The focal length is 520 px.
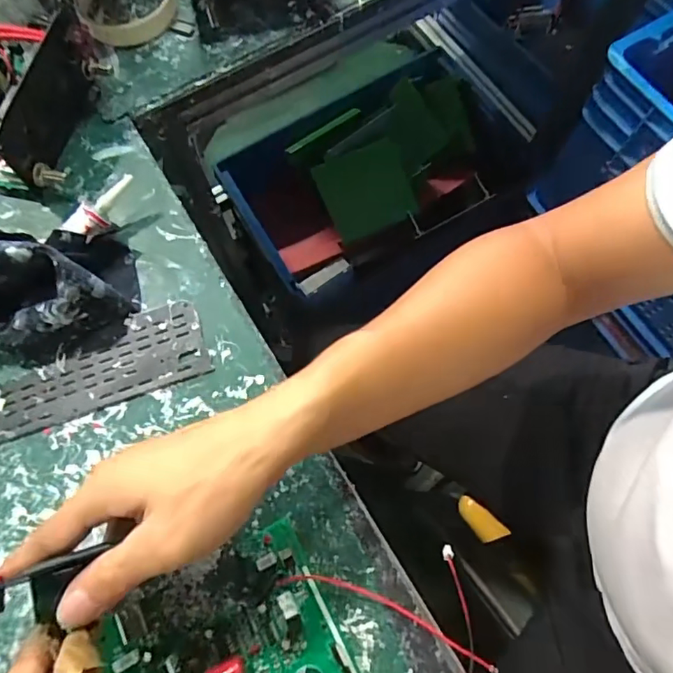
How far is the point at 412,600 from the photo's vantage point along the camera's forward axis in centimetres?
32.0

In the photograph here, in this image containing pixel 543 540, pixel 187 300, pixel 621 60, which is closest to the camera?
pixel 187 300

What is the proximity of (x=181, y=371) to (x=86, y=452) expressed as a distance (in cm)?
7.9

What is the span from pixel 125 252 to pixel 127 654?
10.18 inches

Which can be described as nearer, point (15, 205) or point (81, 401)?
point (81, 401)

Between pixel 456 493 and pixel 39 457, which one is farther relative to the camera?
pixel 456 493

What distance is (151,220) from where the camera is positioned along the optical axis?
0.392 meters

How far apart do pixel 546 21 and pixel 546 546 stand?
4.256ft

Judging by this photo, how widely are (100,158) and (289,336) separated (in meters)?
0.720

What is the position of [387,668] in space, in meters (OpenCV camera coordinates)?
(0.028, 0.187, 0.308)

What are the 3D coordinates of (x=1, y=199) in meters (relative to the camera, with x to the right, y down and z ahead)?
(-0.262, -0.107, 0.395)

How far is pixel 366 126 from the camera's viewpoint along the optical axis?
97.8 cm

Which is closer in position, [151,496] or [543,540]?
[151,496]

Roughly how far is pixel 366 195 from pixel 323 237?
0.115 meters

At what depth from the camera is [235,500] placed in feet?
0.786

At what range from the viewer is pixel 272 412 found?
0.877ft

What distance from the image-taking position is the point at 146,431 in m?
0.345

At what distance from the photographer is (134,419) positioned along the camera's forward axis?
0.346 metres

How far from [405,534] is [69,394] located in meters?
0.721

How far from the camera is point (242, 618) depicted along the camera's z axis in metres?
0.311

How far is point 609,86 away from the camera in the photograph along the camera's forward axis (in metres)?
0.628

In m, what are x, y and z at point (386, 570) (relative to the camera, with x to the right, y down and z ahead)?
(0.030, 0.140, 0.324)

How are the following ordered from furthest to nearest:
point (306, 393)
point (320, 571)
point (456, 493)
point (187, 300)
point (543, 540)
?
point (456, 493)
point (543, 540)
point (187, 300)
point (320, 571)
point (306, 393)
